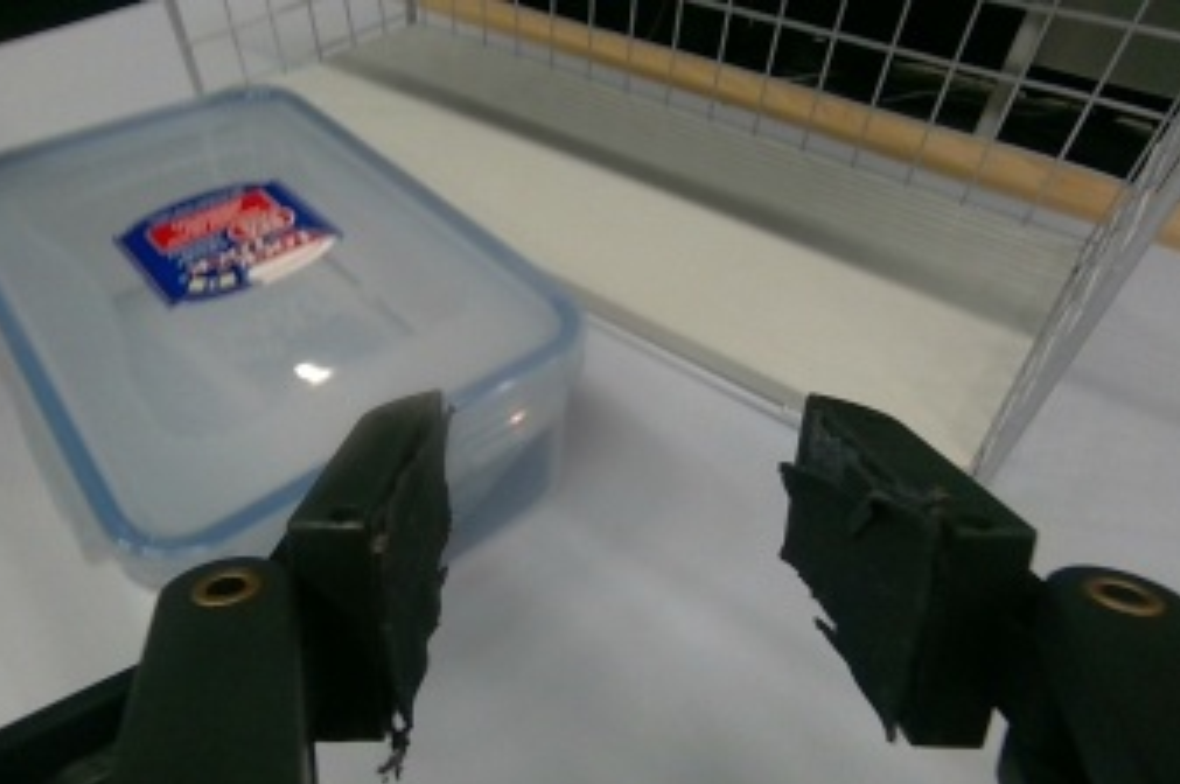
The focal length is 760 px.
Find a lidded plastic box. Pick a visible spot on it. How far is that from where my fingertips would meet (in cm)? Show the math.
Where the fingertips would meet: at (605, 463), depth ≈ 11.2 cm
Lidded plastic box: at (239, 316), depth ≈ 19.5 cm
Forward = object depth - fingertip depth = 19.5 - 11.2 = 8.3 cm
Right of the fingertips ≈ -8.7 cm
Down from the fingertips ≈ -3.3 cm
Distance = sqrt(forward^2 + right^2 + down^2) = sqrt(8.3^2 + (-8.7)^2 + (-3.3)^2) = 12.5 cm
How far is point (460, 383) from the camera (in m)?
0.180
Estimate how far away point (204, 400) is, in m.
0.176
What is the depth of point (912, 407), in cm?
25.7
